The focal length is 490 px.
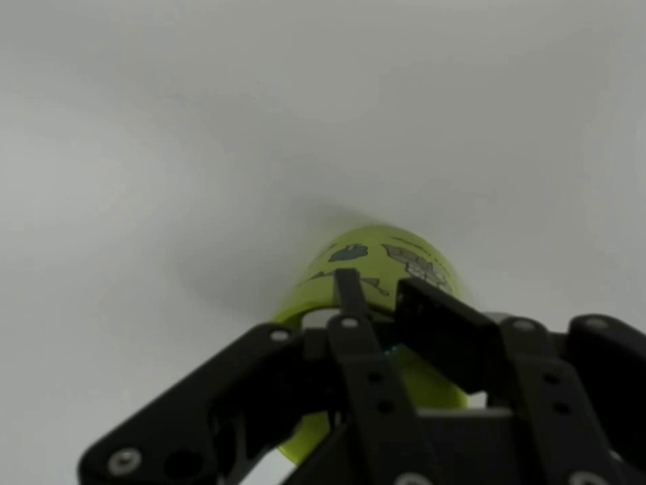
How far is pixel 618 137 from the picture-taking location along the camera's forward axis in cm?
22.6

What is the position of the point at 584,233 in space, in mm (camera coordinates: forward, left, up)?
(242, -124, 4)

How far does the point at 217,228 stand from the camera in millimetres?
287

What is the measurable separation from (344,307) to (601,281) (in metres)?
0.167

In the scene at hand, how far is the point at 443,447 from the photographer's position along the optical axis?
0.291 feet

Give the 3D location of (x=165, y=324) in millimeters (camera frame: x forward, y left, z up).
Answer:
(319, 104, -54)

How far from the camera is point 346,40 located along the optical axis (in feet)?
0.778

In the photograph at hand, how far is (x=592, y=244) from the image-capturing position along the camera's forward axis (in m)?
0.243

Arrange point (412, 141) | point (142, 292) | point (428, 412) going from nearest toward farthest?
point (428, 412) < point (412, 141) < point (142, 292)

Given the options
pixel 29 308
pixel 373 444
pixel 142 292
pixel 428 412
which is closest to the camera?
pixel 373 444

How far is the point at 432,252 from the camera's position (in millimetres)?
246

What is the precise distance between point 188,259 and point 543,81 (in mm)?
211

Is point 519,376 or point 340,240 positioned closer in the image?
point 519,376

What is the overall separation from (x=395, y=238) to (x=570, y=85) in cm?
10.0

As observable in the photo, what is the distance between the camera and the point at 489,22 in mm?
222

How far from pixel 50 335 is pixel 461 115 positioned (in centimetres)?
31.1

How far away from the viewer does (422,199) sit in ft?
0.833

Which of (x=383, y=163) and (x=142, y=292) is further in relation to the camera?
(x=142, y=292)

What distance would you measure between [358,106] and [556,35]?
89mm

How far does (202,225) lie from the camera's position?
28.8 centimetres

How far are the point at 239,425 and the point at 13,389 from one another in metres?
0.361

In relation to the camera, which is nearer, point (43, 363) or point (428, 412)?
point (428, 412)

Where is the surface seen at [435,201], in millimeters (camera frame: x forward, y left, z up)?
(253, -56, 21)
